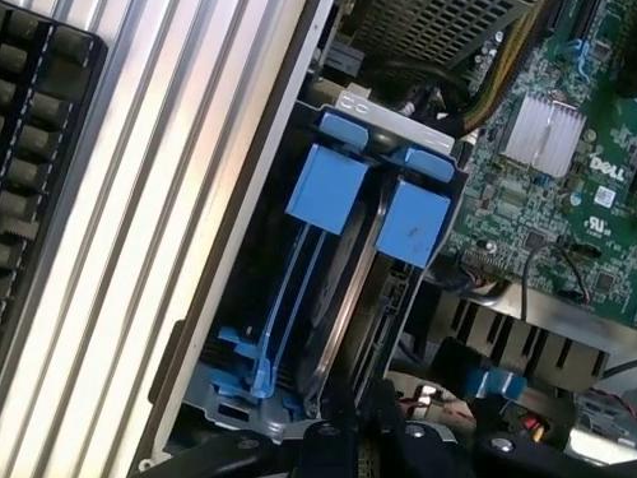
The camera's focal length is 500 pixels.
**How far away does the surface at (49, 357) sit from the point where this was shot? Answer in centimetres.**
32.4

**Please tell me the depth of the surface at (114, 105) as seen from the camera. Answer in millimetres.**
319

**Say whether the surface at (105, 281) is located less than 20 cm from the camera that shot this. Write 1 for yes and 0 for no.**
0

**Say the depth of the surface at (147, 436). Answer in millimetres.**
160

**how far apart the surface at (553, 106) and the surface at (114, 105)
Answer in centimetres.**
28.0

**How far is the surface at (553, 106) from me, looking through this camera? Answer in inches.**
12.5

